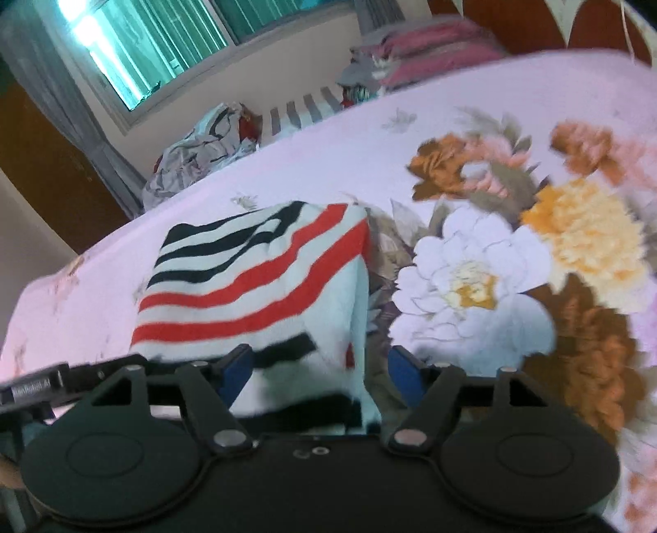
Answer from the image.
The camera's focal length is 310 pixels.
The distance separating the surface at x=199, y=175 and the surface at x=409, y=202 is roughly 115.2cm.
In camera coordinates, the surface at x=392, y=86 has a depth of 70.6cm.
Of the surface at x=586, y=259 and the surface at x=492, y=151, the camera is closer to the surface at x=586, y=259.
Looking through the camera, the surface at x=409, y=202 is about 26.2cm away.
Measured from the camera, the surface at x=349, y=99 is 113.8cm away.
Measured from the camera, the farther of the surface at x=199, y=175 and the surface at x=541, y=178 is the surface at x=199, y=175.
